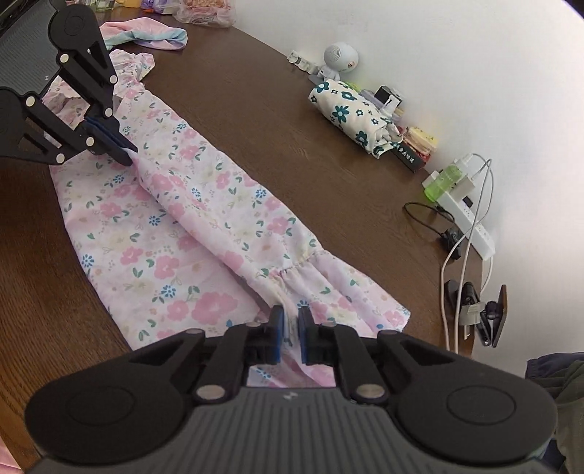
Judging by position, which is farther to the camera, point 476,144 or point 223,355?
point 476,144

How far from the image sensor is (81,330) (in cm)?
13.0

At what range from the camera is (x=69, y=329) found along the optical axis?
0.13 metres

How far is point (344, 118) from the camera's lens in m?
0.42

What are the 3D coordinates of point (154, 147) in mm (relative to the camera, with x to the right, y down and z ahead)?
(-130, -94, 223)

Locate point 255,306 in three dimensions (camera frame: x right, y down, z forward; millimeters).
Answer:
(-22, 37, 163)

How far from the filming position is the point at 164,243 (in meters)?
0.17

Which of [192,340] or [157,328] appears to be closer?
[192,340]

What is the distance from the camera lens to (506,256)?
53.1 centimetres

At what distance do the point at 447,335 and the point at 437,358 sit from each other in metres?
0.26

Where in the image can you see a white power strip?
(467, 224)

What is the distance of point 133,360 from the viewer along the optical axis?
0.215 ft

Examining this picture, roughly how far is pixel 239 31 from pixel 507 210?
0.93 metres

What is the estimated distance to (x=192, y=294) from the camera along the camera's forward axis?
159 mm

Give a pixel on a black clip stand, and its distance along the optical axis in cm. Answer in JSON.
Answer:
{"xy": [489, 314], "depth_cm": 30.2}

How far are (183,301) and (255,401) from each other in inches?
4.57

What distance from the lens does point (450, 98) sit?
0.48 metres

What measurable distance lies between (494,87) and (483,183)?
0.23 m

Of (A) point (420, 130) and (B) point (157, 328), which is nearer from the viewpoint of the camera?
(B) point (157, 328)
